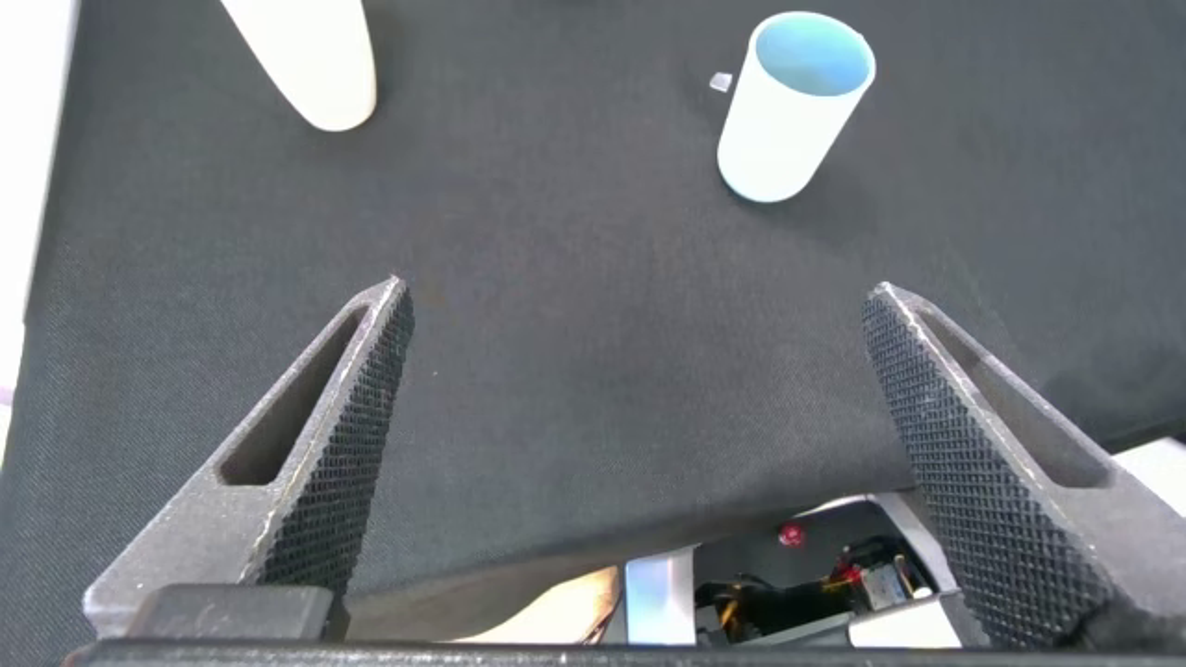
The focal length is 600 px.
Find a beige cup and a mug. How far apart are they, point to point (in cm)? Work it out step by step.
Beige cup: at (306, 56), depth ≈ 35.7 cm
Mug: at (792, 104), depth ≈ 33.0 cm
Gap across the image ≈ 28.4 cm
Depth gap = 35.7 - 33.0 = 2.7 cm
Total distance = √(gap across the image² + depth gap²) = √(28.4² + 2.7²) = 28.5 cm
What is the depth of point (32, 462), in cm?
31.6
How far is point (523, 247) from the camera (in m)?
0.385
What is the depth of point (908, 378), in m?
0.109
